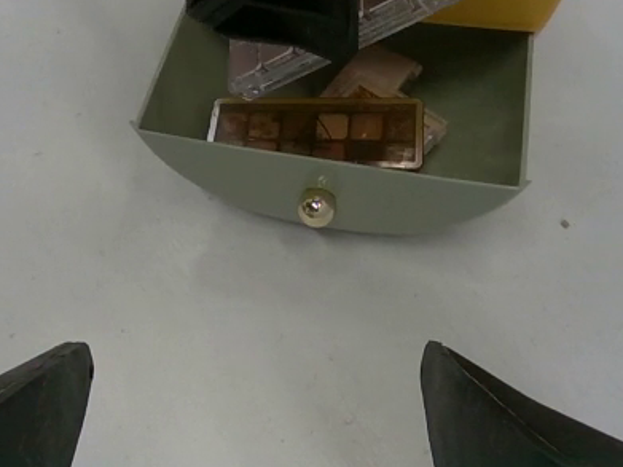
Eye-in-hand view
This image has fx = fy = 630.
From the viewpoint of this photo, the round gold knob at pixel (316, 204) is 0.363 metres away.
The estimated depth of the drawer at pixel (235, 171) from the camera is 0.369 metres.
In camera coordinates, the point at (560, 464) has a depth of 0.079 metres.
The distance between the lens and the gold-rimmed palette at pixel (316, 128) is 0.387 metres.
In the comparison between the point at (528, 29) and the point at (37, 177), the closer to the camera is the point at (528, 29).
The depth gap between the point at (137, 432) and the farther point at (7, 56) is 0.159 metres.
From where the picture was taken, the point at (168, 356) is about 0.378 metres away.
